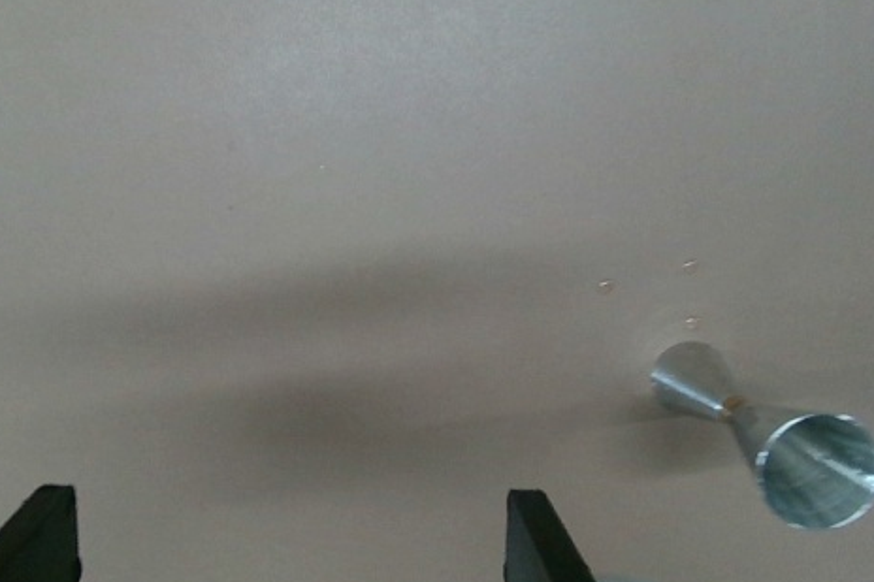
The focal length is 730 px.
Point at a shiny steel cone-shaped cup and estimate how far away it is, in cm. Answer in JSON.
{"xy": [814, 462], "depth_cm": 30.2}
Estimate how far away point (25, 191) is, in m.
0.385
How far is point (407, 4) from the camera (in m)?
0.372
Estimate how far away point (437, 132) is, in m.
0.379
